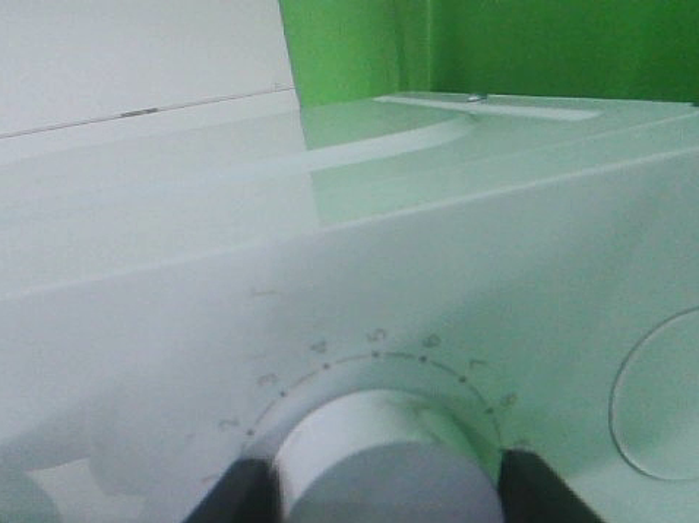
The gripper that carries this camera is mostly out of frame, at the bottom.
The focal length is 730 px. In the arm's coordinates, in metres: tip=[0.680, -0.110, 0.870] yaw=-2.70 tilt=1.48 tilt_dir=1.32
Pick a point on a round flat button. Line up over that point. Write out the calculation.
Round flat button: pixel (693, 393)
Going straight down, the gripper lands at: (372, 514)
Error right in the image ≈ -0.013 m, ignoring height (the point only appears right of the landing spot because of the viewpoint)
Error up in the image ≈ -0.003 m
Image right, in the arm's axes = (cos(yaw), sin(yaw)) = (cos(-2.70), sin(-2.70)) = (-0.904, -0.427)
Image up, in the arm's axes = (-sin(yaw), cos(yaw)) = (0.427, -0.904)
Move = error right × image right + error up × image up = -0.013 × (-0.904, -0.427) + (-0.003) × (0.427, -0.904) = (0.010, 0.008) m
Target = tip + move = (0.680, -0.110) + (0.010, 0.008) = (0.690, -0.102) m
Length of the move = √(0.010² + 0.008²) = 0.013 m
Lined up before the move (within 0.02 m)? 0.013 < 0.02, so yes
